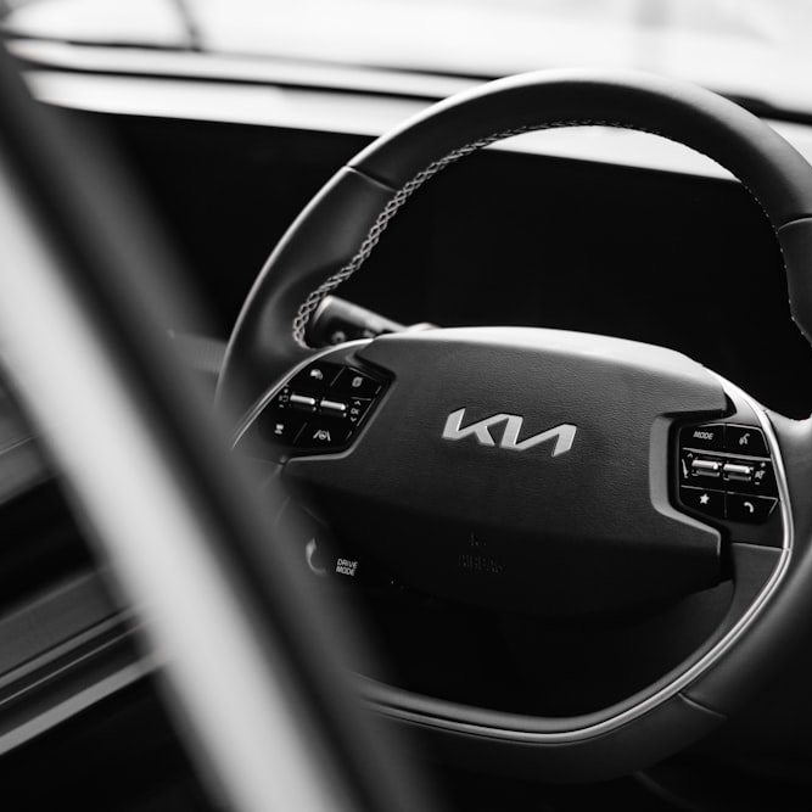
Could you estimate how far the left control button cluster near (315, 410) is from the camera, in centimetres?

108.7 centimetres

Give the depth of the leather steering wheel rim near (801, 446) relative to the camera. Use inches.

37.6 inches

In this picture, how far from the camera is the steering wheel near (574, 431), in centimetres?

101.9 centimetres

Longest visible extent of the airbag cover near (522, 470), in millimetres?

226 millimetres

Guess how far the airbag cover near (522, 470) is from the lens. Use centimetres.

102.2 centimetres

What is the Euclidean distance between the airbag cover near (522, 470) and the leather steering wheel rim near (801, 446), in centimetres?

15.1 centimetres

